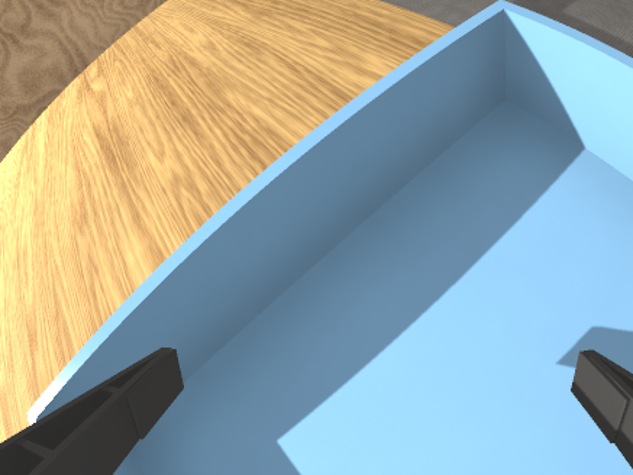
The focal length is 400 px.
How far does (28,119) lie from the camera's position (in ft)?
1.58

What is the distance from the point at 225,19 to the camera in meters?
0.37

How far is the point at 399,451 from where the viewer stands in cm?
13.1

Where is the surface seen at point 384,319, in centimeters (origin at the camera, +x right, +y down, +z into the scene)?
(2.8, 3.4, 15.8)

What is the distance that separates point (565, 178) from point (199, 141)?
0.23 meters

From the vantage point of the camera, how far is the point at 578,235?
0.463 ft

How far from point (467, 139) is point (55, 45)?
0.57m

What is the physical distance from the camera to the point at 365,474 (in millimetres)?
131

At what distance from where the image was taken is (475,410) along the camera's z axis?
0.13 meters

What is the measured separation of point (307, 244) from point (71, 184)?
28.3 centimetres

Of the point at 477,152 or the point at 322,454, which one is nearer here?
the point at 322,454

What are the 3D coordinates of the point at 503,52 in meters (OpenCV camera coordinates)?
(0.087, -0.090, 0.161)

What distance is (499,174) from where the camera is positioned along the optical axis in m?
0.17

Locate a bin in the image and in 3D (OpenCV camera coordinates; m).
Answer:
(462, 333), at (0.056, 0.038, 0.143)

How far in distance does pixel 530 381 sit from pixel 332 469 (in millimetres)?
84

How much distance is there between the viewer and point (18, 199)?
37.9cm
